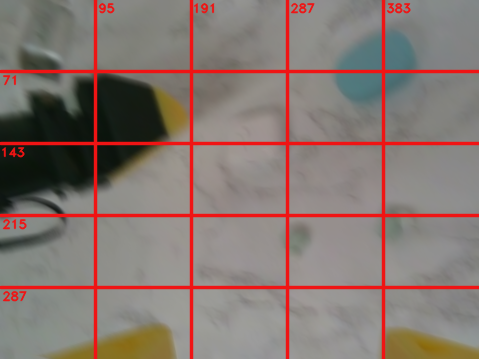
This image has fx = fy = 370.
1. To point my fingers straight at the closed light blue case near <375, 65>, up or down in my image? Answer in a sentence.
In the camera picture, the vertical way to aim at the closed light blue case near <375, 65> is up.
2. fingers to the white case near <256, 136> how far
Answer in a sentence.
The white case near <256, 136> lies roughly 9.6 inches from the fingertips.
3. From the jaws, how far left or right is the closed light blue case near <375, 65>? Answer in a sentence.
In the left-right direction, the closed light blue case near <375, 65> is displaced from the claw by 2.8 inches right.
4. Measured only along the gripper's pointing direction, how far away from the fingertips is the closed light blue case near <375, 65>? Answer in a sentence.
Depth-wise, along the approach, the closed light blue case near <375, 65> lies in front of the fingers by 8.6 inches.
